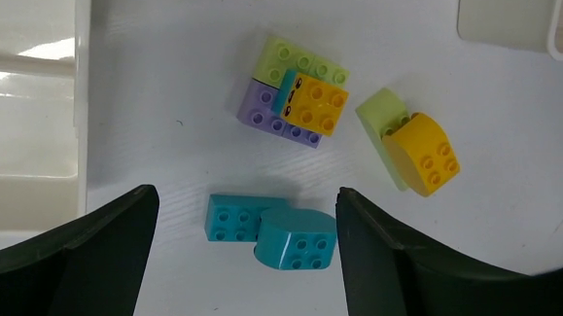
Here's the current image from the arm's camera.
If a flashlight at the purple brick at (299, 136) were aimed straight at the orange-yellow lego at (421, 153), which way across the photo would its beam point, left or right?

right

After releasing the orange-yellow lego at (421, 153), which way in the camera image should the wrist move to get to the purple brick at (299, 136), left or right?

left

